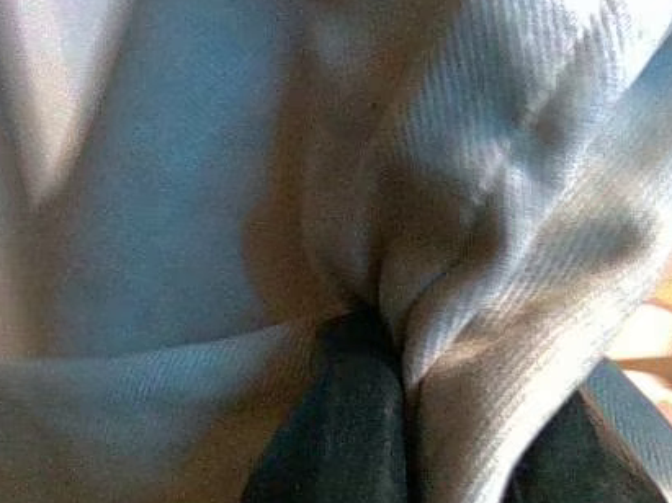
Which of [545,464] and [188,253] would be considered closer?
[545,464]

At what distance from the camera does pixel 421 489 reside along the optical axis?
0.062m

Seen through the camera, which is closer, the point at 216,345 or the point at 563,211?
the point at 563,211

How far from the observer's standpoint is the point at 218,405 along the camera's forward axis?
99mm

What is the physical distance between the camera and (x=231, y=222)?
0.104 meters

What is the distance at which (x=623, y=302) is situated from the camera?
6.6 centimetres

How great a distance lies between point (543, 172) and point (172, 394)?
64mm

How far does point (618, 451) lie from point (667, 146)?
33 millimetres

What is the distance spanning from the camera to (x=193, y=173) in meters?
0.104

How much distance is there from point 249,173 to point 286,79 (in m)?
0.016

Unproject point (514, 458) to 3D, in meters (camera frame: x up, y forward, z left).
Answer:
(-0.019, 0.059, -0.016)

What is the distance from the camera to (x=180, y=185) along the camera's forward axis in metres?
0.105

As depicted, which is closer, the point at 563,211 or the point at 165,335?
the point at 563,211

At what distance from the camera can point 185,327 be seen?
108 millimetres

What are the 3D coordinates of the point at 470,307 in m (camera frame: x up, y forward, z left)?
(-0.006, 0.067, -0.014)

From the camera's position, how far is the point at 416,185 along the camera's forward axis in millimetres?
71

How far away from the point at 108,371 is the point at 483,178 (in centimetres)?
7.0

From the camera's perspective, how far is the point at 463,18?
0.065 m

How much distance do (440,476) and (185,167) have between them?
6.4cm

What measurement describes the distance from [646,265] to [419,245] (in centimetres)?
2.4

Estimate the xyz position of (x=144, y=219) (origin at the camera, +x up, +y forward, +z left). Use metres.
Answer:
(0.005, 0.108, 0.030)
